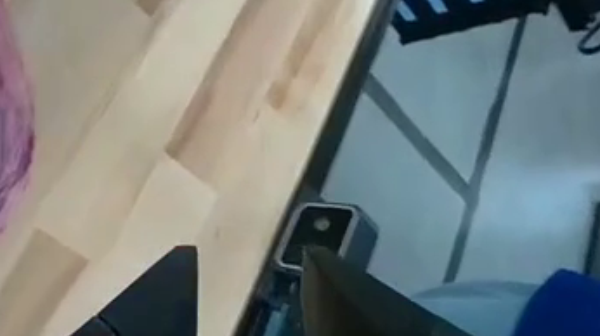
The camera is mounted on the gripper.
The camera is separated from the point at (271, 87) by 35.7 cm.
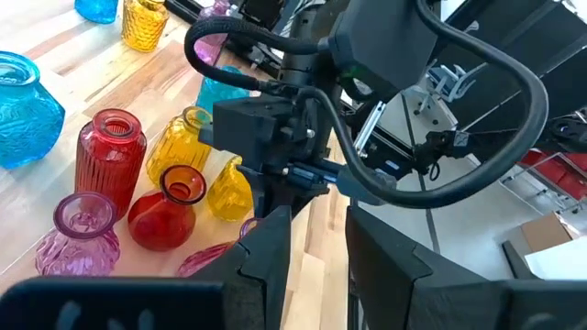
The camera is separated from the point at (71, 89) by 43.3 cm.
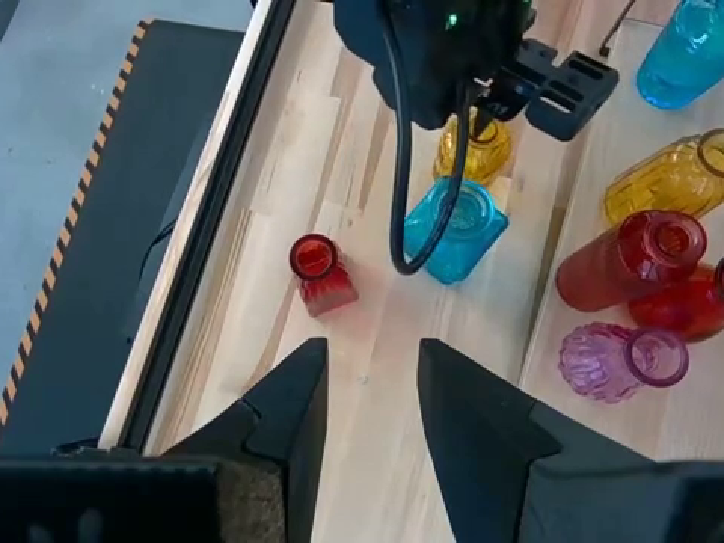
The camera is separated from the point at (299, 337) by 46.8 cm.
